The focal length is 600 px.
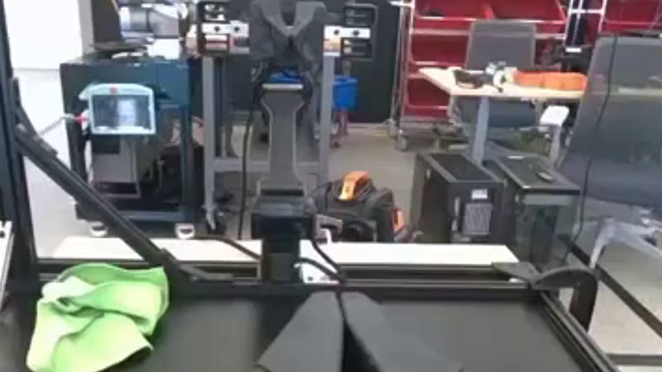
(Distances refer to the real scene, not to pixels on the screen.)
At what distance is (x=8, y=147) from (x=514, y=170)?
2.130m

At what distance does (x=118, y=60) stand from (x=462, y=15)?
2.185 m

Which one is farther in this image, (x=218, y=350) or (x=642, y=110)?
(x=642, y=110)

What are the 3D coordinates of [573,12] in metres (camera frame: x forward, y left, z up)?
(3.833, -1.460, 1.050)

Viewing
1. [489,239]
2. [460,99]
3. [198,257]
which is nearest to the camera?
[198,257]

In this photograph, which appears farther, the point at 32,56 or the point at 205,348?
the point at 32,56

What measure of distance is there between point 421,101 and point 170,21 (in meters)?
1.904

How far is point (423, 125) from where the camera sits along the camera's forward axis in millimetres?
4340

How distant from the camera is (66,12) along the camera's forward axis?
3.618 metres

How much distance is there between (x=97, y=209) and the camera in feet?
2.544

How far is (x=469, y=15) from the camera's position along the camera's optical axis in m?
3.875

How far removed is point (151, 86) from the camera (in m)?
2.664

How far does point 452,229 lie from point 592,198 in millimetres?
648

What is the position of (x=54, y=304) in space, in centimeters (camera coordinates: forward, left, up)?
(67.6, 32.2, -13.8)

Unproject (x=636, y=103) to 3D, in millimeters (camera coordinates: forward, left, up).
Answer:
(2602, -1250, 337)

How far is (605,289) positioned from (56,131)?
2598mm

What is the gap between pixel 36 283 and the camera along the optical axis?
0.807 metres

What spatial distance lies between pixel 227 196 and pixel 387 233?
5.109 ft

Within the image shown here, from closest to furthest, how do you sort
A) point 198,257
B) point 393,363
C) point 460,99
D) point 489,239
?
1. point 393,363
2. point 198,257
3. point 489,239
4. point 460,99

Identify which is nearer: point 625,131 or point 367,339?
point 367,339

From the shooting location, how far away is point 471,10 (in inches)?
152.50

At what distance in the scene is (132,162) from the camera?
2834mm

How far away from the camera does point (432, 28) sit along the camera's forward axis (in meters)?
3.853
